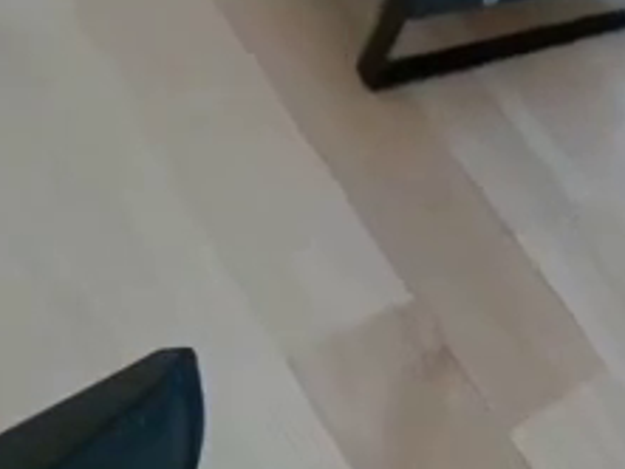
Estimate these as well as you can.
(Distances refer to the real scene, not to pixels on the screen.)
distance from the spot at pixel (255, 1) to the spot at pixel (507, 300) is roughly 5 inches
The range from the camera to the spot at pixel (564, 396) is 11 inches.
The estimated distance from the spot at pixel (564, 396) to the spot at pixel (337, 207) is 4 inches.
